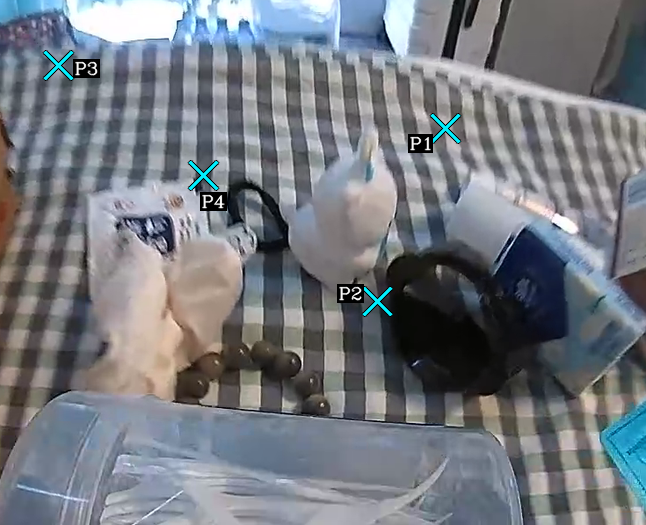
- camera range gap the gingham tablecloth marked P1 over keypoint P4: 5.1 cm
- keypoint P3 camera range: 31.2 cm
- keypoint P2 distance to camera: 25.8 cm
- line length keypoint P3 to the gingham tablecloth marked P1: 25.5 cm
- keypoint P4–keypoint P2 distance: 11.6 cm
